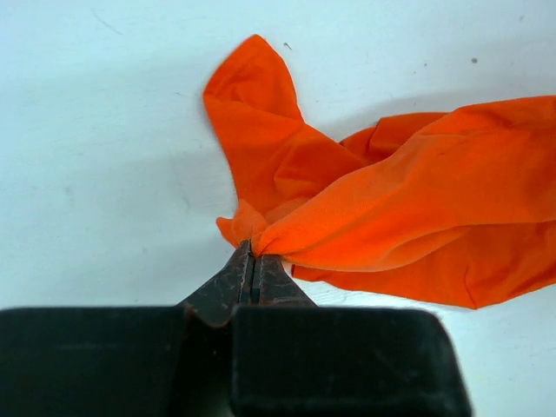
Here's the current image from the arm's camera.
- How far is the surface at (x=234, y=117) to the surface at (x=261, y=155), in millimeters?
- About 46 millimeters, straight-line.
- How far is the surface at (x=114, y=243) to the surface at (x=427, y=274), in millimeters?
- About 324 millimeters, straight-line.
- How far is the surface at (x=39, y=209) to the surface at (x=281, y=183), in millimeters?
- About 247 millimeters, straight-line.
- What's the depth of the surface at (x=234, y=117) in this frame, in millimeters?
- The depth is 340 millimeters.
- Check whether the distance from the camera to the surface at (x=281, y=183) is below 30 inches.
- yes
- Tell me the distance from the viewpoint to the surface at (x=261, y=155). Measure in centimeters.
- It's roughly 34.5 centimeters from the lens.
